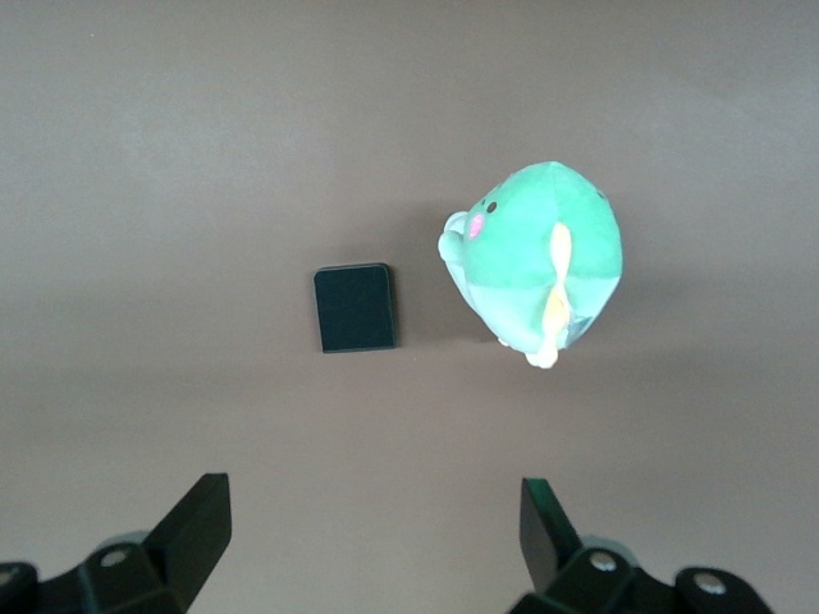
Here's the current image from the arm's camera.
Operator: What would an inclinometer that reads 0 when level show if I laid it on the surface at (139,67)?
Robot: ~0°
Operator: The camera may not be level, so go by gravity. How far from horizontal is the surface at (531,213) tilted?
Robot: ~32°
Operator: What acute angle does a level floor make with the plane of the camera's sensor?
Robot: ~12°
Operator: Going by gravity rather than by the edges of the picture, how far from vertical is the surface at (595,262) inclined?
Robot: ~66°
